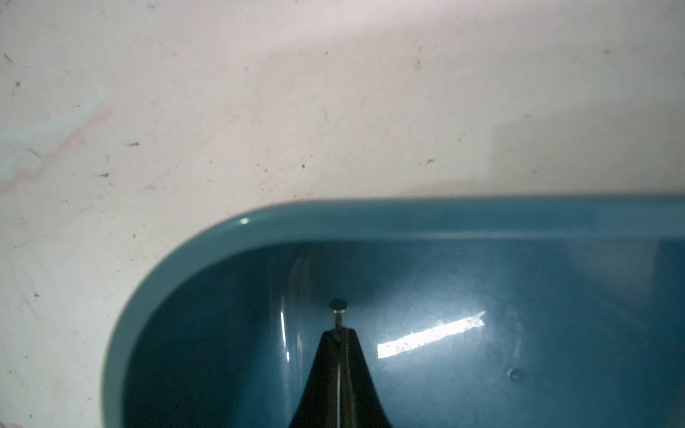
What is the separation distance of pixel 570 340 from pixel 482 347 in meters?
0.03

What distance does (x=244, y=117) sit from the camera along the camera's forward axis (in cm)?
10.2

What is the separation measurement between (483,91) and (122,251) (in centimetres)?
17.7

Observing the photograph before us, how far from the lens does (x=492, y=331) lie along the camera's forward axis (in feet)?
0.34

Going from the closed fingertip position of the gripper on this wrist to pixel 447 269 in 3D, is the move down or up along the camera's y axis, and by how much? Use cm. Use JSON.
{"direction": "up", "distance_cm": 2.7}

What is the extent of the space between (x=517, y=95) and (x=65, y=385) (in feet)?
0.89

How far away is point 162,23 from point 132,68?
2.3 cm

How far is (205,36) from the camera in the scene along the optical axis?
9.9cm

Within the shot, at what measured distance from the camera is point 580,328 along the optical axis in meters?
0.10

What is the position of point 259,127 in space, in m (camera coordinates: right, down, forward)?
(-0.034, -0.032, 0.102)

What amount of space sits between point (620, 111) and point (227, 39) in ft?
0.49

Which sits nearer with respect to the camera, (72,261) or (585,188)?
(585,188)

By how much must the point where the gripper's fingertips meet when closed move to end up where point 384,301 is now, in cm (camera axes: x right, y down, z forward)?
(2.0, -1.3, 1.0)

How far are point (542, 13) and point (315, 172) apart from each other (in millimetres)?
97

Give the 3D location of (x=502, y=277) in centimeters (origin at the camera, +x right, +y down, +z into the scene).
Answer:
(6.7, 2.6, 9.7)

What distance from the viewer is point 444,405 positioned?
11.1 cm

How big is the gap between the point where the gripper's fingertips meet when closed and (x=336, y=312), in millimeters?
12

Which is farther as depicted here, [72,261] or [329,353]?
[72,261]

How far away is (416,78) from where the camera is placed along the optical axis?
0.09 metres

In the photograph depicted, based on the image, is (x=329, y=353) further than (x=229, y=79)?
No

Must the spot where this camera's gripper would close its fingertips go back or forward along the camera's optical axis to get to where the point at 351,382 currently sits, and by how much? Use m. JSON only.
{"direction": "back", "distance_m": 0.027}

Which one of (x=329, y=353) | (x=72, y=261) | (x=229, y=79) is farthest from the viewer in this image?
(x=72, y=261)

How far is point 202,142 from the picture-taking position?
10.6cm

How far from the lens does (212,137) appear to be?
0.10m

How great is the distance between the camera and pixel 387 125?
3.76 inches

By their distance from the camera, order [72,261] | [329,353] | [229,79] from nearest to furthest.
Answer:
1. [329,353]
2. [229,79]
3. [72,261]

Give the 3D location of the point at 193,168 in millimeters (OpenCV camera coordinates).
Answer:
(-66, -17, 109)
